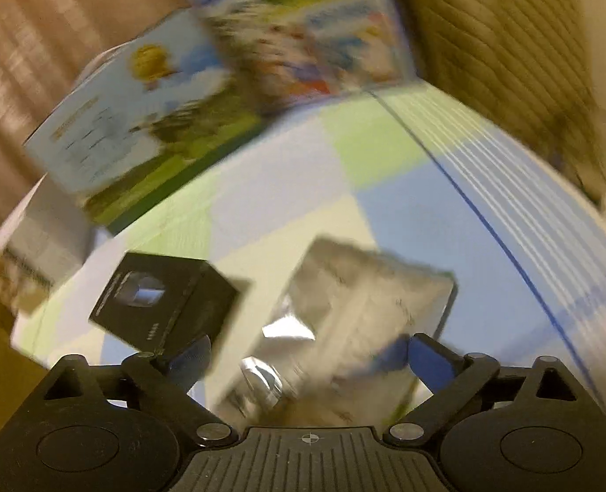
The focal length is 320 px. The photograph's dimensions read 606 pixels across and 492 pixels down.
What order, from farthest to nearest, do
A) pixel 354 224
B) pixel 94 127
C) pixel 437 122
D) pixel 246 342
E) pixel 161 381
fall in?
pixel 94 127 → pixel 437 122 → pixel 354 224 → pixel 246 342 → pixel 161 381

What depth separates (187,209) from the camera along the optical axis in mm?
381

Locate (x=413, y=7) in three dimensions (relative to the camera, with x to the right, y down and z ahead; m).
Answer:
(0.151, -0.334, 0.351)

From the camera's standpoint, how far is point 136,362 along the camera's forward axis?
82 mm

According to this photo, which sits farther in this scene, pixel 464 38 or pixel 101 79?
pixel 464 38

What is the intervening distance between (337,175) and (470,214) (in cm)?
13.0

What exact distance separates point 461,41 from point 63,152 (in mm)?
579

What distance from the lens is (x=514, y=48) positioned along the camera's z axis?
399 millimetres

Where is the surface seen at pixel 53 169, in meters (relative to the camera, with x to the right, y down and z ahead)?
(-0.332, -0.105, 0.337)

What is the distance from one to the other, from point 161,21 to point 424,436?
412 millimetres

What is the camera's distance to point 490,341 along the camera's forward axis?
0.515 feet

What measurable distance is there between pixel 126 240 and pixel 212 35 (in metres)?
0.290

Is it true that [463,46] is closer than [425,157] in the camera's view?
No

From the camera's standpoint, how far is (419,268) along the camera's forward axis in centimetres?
20.6

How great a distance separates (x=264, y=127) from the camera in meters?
0.416

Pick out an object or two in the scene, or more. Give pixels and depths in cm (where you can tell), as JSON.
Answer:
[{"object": "black box", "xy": [165, 306], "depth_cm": 22.0}, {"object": "silver foil bag", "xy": [355, 323]}]

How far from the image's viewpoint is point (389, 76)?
0.345 meters

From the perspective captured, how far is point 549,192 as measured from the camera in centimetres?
19.3
